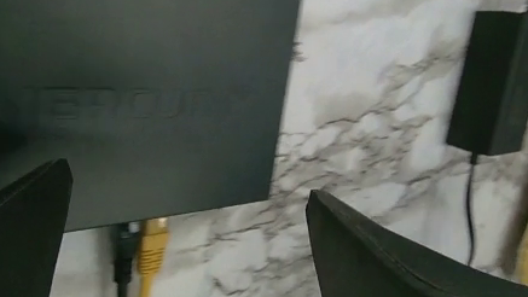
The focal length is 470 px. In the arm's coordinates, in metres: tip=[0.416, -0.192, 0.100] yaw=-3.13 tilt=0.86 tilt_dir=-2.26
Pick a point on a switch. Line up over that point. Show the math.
Switch: pixel (82, 86)
Spot straight below the gripper: (119, 165)
Offset right in the picture ≈ -0.013 m
Offset up in the picture ≈ 0.032 m
Picture right, in the arm's axes = (cos(yaw), sin(yaw)) = (cos(-3.13), sin(-3.13)) = (-1.000, -0.012)
Picture up, in the arm's axes = (-sin(yaw), cos(yaw)) = (0.012, -1.000)
Move = offset right × picture right + offset up × picture up = -0.013 × (-1.000, -0.012) + 0.032 × (0.012, -1.000) = (0.013, -0.032) m
Target = tip + move = (0.416, -0.192) + (0.013, -0.032) = (0.429, -0.224) m
Length of the move = √(0.013² + (-0.032)²) = 0.035 m
Lined up before the move (within 0.02 m)? 0.035 ≥ 0.02, so no
